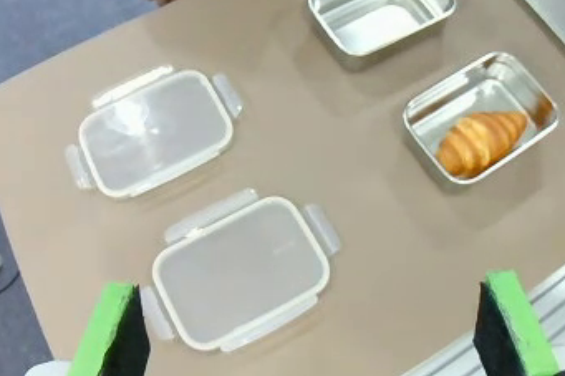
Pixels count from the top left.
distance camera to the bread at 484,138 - 709 mm
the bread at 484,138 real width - 68 mm
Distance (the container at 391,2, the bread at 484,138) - 267 mm
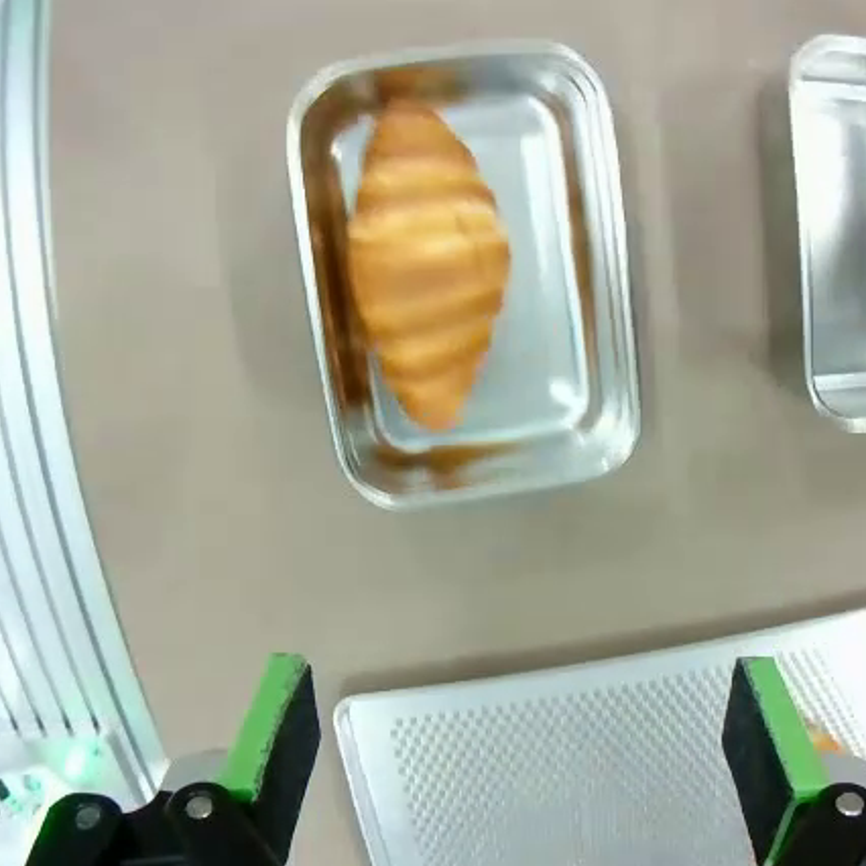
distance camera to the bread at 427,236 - 285 mm
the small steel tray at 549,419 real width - 127 mm
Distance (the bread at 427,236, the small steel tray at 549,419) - 109 mm
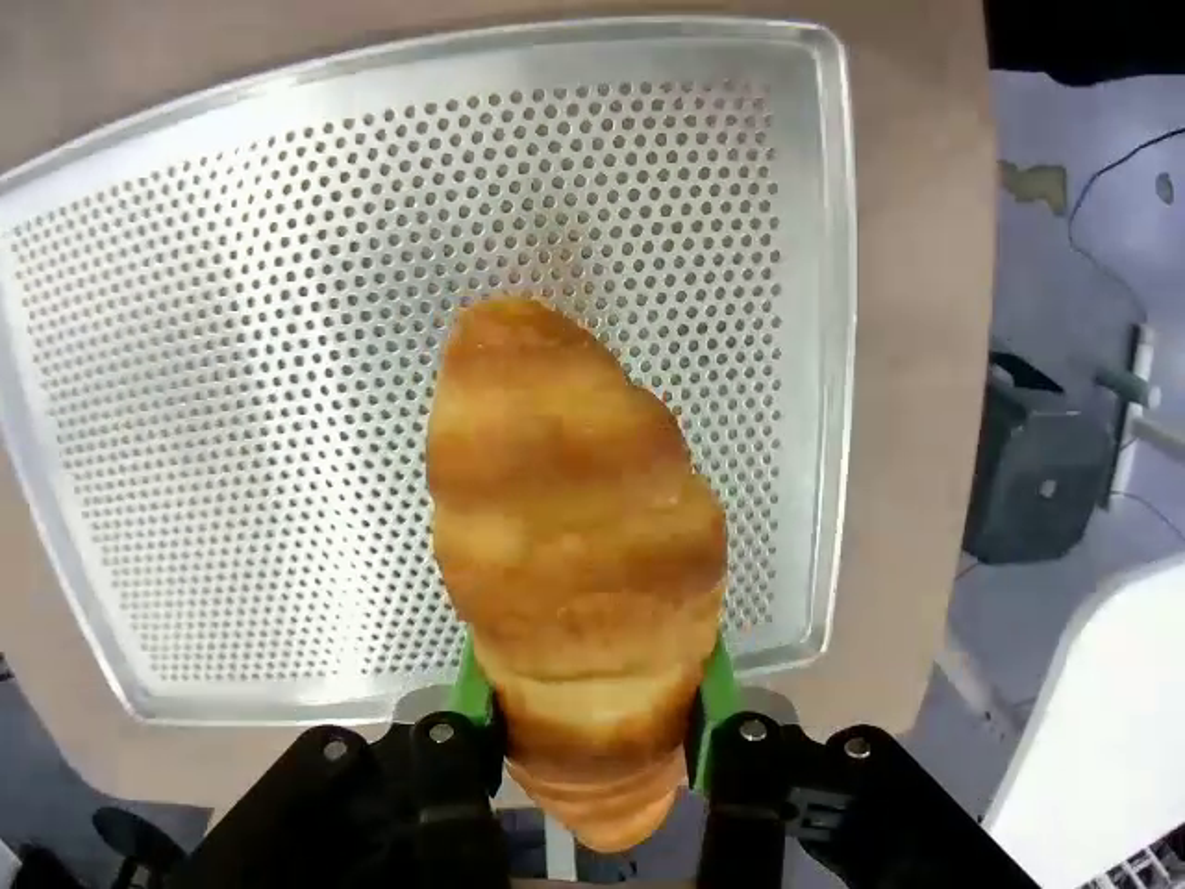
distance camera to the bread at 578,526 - 104 mm
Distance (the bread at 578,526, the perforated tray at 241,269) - 214 mm
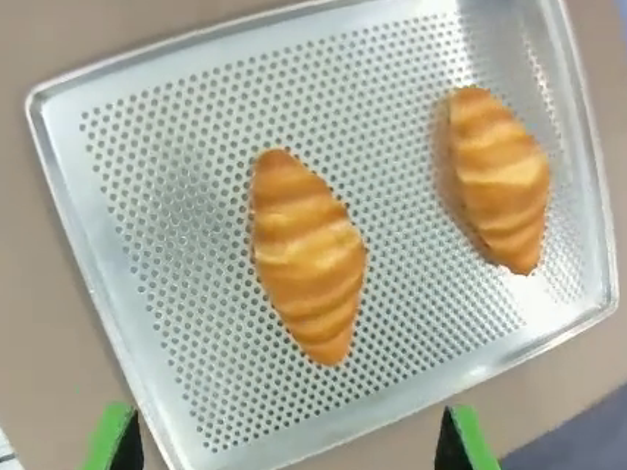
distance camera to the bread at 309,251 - 312 mm
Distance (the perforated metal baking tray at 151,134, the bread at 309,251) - 125 mm
